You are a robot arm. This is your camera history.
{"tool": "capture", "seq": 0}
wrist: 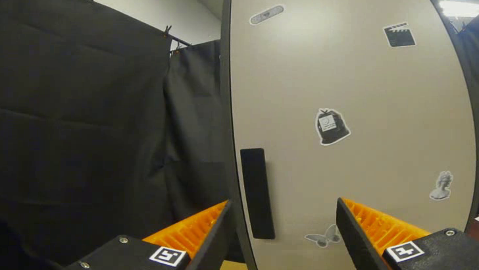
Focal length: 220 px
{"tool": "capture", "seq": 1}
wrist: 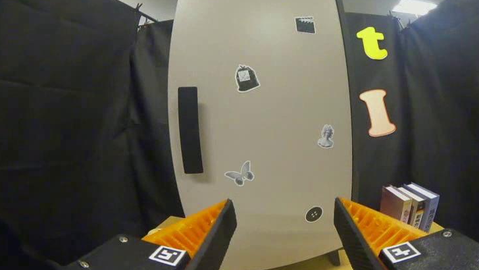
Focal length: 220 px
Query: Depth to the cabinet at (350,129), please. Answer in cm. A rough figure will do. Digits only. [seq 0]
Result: 23
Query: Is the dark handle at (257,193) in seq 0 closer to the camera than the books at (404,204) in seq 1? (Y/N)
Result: Y
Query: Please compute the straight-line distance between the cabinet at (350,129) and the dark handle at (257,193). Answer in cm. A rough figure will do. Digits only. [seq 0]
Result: 14
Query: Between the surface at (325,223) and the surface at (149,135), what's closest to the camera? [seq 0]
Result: surface at (325,223)
